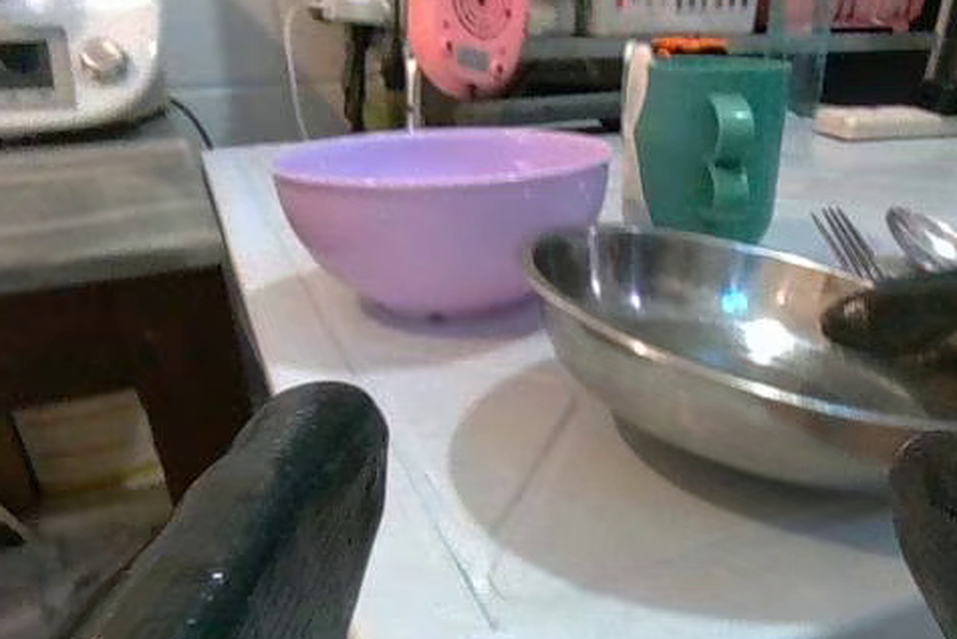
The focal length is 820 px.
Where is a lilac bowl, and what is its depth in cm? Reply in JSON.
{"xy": [422, 220], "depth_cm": 29.4}
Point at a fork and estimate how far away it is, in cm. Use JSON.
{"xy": [849, 242], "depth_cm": 39.7}
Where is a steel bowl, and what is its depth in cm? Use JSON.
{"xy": [692, 331], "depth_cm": 29.8}
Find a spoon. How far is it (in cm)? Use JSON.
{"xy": [923, 236], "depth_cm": 40.4}
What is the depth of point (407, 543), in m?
0.202
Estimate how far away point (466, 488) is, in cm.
22.2
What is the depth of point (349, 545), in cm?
8.8
